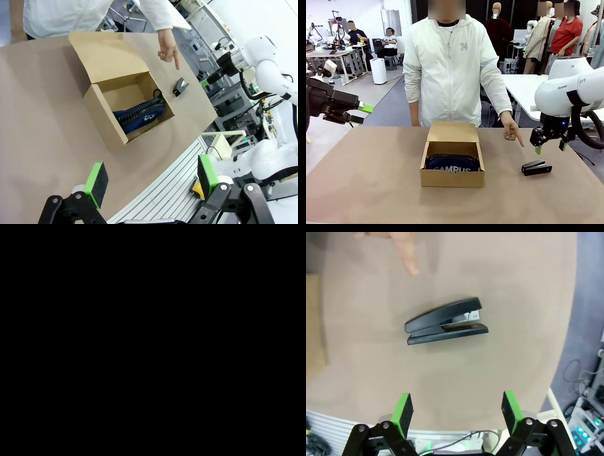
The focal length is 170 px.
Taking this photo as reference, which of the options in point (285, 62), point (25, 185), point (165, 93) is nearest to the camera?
point (25, 185)

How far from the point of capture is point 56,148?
377 mm

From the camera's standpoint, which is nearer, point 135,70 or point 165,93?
point 135,70

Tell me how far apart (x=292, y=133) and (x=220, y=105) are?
1.241 metres

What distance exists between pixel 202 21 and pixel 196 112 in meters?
3.508

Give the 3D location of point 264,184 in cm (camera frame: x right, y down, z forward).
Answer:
(193.4, 117.7, 221.9)

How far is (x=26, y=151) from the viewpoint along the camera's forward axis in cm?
32.3

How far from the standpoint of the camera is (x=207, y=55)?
352.1cm

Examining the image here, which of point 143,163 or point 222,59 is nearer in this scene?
point 143,163

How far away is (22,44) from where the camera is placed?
1.303 ft

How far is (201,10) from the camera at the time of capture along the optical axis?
319.8 centimetres

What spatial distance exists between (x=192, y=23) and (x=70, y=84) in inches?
156.59

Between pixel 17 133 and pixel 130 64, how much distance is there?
40.4cm

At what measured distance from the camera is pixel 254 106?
2.084 meters

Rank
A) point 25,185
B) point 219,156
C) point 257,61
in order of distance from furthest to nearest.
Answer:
point 219,156 → point 257,61 → point 25,185

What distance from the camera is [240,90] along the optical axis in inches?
81.45

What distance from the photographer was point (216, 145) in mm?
1178

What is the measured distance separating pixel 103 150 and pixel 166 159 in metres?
0.238

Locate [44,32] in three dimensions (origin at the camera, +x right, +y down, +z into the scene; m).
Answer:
(-0.377, -0.294, 0.472)

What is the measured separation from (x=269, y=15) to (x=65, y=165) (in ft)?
13.704

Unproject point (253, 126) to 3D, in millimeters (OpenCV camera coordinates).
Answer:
(1531, 169, 2155)

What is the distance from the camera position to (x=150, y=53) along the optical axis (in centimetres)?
77.9

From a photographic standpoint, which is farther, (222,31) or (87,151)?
(222,31)
